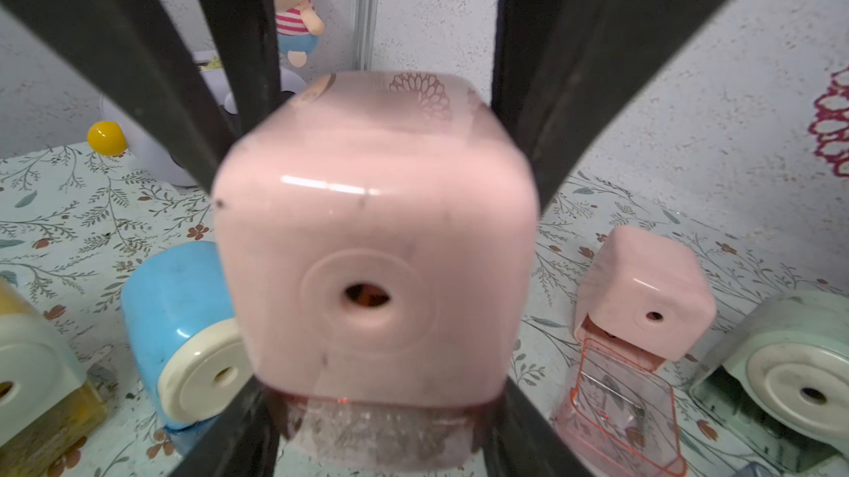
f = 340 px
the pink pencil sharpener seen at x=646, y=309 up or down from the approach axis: down
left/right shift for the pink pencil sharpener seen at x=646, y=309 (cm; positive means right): +17
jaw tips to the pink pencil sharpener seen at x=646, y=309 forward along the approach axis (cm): 10
